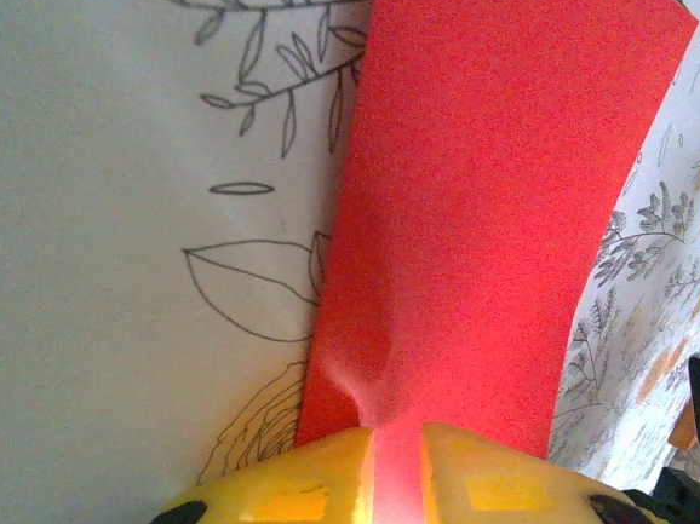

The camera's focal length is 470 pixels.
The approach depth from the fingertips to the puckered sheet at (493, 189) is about 1.5 centimetres.
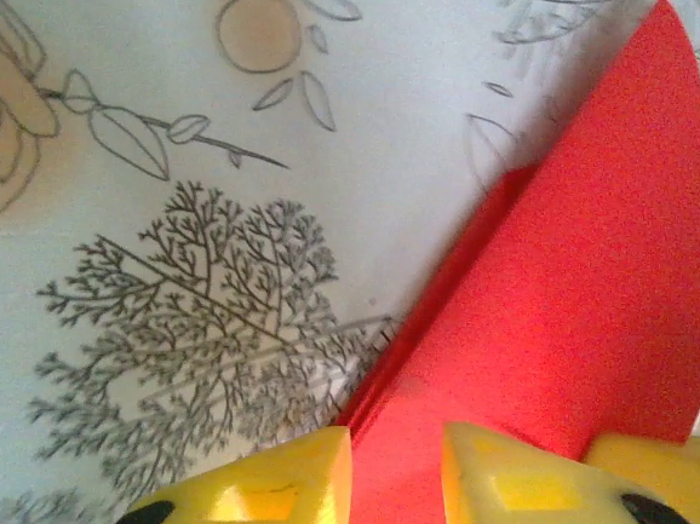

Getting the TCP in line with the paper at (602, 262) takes 5.8 centimetres right and 1.7 centimetres up.
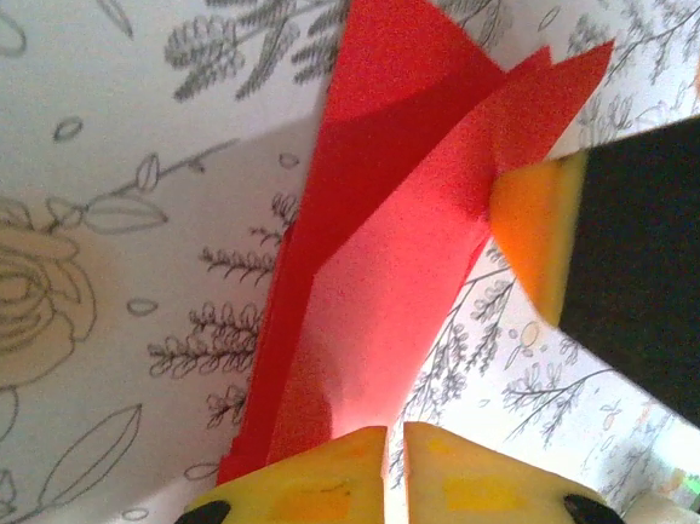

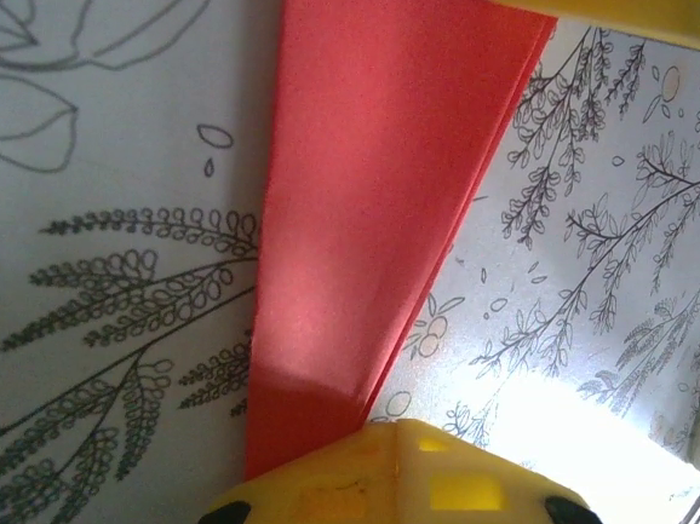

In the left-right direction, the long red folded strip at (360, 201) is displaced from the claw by 0.6 centimetres left.
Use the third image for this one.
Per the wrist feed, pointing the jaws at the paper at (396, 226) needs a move up.
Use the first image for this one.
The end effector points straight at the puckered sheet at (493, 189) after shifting 1.7 centimetres right and 4.8 centimetres up.
